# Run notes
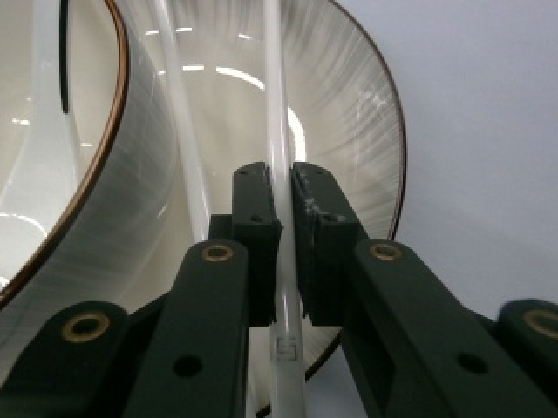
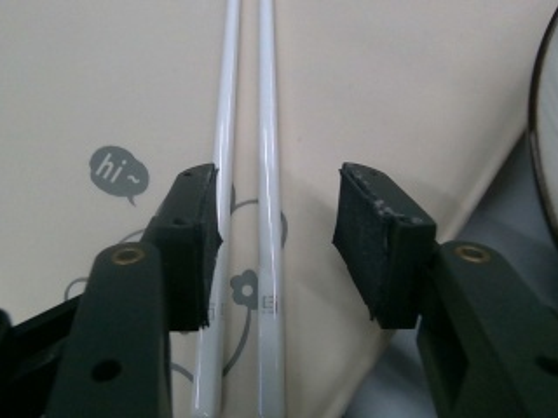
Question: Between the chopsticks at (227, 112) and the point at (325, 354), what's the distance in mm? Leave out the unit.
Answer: 90

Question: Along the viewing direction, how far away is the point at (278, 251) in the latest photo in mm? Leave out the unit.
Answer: 117

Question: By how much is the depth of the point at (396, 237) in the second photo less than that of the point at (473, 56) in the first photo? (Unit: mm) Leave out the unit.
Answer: 70

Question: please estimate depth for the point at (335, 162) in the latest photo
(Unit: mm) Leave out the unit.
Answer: 123

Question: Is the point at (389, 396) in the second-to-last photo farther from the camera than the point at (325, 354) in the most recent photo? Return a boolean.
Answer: False

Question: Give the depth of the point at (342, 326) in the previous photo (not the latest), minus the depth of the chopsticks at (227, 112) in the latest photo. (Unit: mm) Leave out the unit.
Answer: -55

